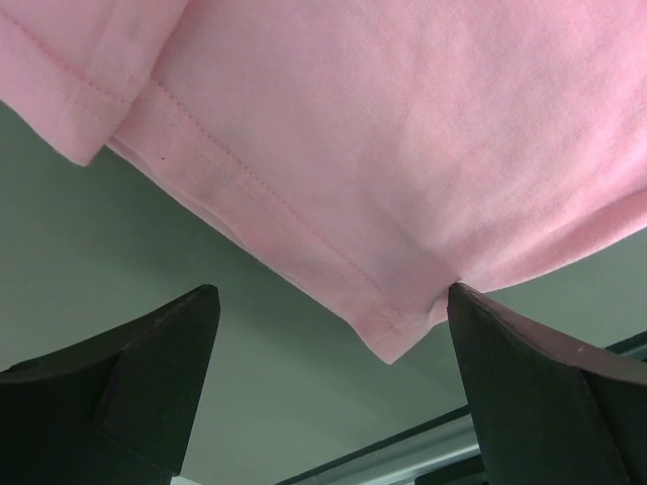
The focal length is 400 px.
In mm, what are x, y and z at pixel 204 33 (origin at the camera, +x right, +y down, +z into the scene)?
(-33, -55, 103)

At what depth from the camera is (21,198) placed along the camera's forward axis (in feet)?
0.469

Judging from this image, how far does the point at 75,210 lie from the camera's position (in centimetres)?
14.5

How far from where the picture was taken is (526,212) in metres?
0.131

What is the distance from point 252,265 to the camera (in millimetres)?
156

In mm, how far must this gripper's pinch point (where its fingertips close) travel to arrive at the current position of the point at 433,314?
45

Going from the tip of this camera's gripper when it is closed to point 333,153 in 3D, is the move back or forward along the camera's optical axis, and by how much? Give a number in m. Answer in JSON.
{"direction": "back", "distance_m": 0.027}

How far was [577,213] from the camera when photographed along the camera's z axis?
0.426 ft

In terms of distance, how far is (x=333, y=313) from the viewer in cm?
17.0

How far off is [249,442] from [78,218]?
18.1cm

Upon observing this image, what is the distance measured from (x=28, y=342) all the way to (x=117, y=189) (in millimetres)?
124

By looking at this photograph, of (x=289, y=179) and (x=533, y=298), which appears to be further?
(x=533, y=298)

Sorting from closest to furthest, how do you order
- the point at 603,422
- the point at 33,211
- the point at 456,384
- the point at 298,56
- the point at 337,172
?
the point at 603,422
the point at 298,56
the point at 337,172
the point at 33,211
the point at 456,384

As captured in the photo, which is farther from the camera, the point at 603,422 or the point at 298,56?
the point at 298,56

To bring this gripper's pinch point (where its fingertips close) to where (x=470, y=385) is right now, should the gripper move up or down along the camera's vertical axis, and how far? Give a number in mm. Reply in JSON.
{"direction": "down", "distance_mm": 26}

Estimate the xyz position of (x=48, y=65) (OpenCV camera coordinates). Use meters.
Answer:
(-0.077, -0.049, 0.107)

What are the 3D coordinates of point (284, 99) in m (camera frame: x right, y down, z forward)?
(-0.013, -0.041, 0.112)

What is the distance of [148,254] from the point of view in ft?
0.512

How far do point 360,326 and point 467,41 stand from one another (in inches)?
4.40

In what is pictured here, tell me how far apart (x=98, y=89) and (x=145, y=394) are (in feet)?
0.272

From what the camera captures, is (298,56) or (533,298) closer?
(298,56)

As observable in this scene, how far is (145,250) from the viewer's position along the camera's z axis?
0.155 m

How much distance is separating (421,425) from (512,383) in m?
0.151

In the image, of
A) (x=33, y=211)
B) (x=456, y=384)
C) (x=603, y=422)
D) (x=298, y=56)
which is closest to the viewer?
(x=603, y=422)

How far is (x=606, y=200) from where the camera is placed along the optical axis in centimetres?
12.6

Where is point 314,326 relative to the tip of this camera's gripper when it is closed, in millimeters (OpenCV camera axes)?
(-7, 18, 28)

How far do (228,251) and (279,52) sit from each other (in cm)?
7.6
